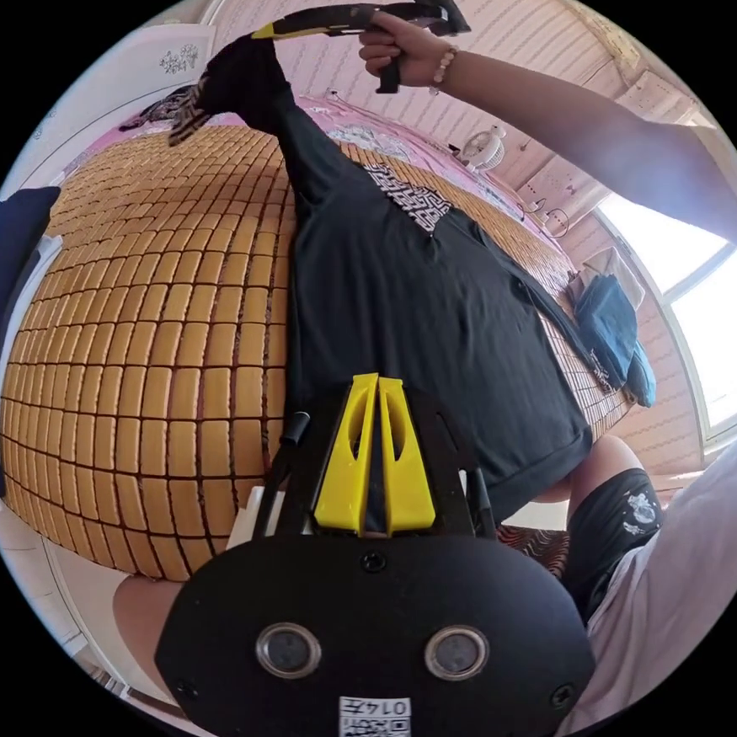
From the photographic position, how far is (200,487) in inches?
4.94

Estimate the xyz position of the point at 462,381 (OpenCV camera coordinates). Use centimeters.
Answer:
(10.1, 1.4, 24.3)

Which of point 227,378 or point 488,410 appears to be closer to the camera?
point 227,378

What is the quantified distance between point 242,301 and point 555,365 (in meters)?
0.488

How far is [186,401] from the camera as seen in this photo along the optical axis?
5.68 inches

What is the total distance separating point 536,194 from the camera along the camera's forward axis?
1.391 m

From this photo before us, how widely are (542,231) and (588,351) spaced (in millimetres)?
911

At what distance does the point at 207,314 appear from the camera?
175 millimetres

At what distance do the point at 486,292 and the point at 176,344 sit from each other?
405 mm

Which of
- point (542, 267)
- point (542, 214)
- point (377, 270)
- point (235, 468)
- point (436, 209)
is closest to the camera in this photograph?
point (235, 468)

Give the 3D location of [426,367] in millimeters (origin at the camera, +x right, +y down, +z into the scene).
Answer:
(58, -1, 234)

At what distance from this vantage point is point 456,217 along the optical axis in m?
0.448

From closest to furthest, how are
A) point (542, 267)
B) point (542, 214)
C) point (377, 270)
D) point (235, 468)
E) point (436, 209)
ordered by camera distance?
point (235, 468), point (377, 270), point (436, 209), point (542, 267), point (542, 214)

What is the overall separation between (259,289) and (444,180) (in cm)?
73.2

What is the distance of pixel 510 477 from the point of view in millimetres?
210

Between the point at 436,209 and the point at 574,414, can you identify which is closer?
the point at 574,414

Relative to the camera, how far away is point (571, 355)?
42.2 cm

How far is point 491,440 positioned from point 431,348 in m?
0.118

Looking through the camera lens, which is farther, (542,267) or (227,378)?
(542,267)

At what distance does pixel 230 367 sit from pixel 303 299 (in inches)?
3.52

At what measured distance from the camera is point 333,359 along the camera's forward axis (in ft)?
0.657

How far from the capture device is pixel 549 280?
0.588 m

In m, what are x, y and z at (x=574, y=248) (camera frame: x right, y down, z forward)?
(1.565, -0.948, 1.252)
